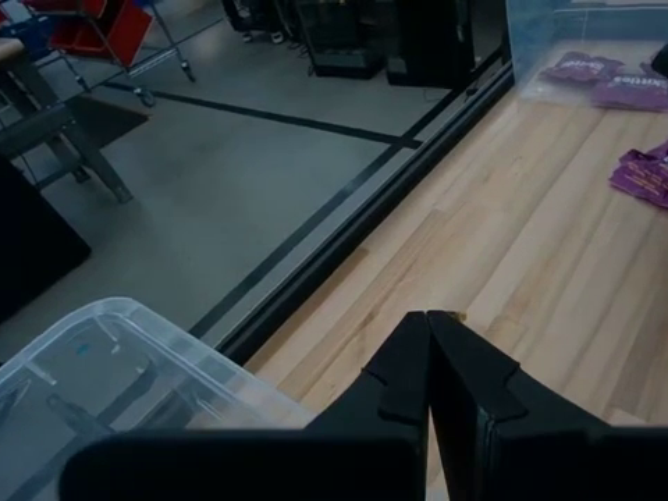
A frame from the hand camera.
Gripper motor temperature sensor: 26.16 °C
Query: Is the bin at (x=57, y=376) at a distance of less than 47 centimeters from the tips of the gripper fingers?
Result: yes
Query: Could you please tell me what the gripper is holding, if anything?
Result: Nothing that can be seen.
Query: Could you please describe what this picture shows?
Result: A wrist camera view shows black gripper fingers over a light wooden tabletop with clear plastic bins and purple candy packets, and a grey floor with black lines beyond the table's edge.
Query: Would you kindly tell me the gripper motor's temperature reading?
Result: 26.16 °C
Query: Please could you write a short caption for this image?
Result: A robot gripper above a wooden table with clear bins and purple packets.
